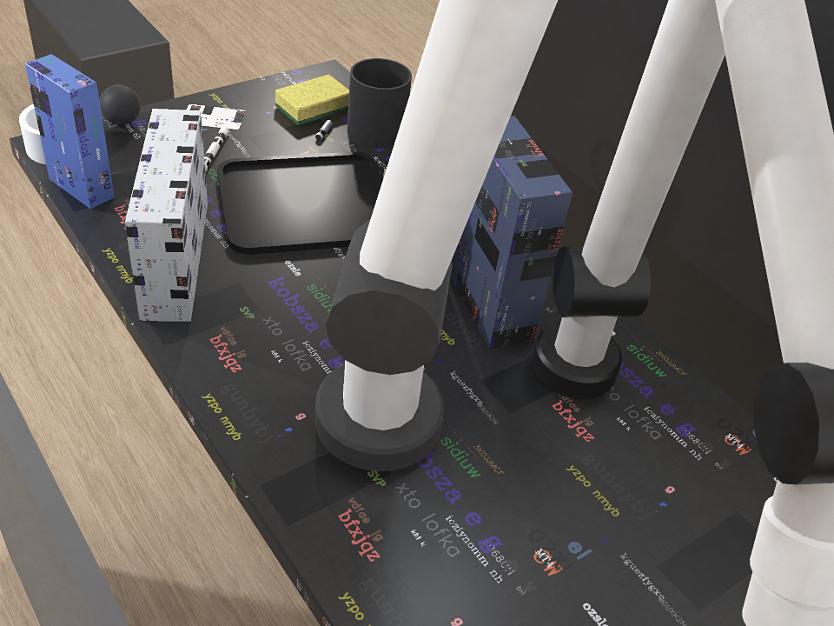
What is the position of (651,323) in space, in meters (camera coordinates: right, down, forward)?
(0.409, 0.019, 1.614)

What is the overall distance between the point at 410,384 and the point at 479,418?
5.22 inches

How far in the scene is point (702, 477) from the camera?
0.974 meters

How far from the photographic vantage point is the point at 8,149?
111.51 inches

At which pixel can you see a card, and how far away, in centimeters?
(219, 116), 138.7 centimeters

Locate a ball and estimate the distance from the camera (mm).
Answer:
(119, 104), 1308 mm

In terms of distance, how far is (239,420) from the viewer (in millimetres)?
971

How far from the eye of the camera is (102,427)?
82.69 inches

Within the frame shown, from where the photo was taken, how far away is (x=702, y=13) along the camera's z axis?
71.1 centimetres

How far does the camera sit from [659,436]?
3.317ft

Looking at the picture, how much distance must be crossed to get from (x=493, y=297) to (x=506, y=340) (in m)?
0.064

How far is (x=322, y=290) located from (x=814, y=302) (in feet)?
2.179

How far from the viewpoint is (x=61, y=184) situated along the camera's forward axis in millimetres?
1222

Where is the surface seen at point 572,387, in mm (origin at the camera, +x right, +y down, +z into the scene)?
(172, 82, 1022)

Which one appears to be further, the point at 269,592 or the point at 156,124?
the point at 269,592

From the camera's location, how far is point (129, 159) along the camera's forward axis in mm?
1288

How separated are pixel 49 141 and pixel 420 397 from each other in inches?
23.72

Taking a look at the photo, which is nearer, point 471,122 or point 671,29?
point 471,122

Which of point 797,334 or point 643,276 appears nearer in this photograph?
point 797,334
